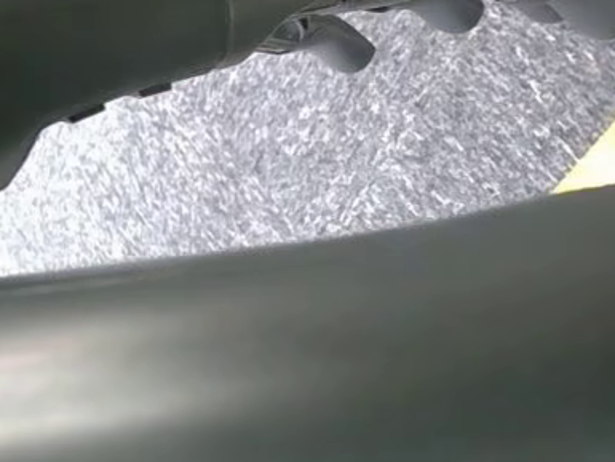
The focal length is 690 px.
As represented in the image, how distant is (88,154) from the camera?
4.188 feet

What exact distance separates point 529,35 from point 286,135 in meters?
0.378

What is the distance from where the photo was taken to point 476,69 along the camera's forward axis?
0.733 meters

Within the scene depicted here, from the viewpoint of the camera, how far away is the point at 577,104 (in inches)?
25.88

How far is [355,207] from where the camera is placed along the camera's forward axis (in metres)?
0.884

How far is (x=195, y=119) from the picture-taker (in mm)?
1074

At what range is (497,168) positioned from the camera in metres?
0.734

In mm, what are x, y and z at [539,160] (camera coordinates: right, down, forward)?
(244, -74, 697)

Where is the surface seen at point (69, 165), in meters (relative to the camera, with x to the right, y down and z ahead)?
(-0.412, -0.119, 1.321)

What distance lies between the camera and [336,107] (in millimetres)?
882

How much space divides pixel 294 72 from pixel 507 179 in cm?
34.1

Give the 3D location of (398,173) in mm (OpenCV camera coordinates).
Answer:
(111, -70, 829)

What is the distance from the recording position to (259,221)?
101.0cm

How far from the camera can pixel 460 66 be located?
74.7 centimetres
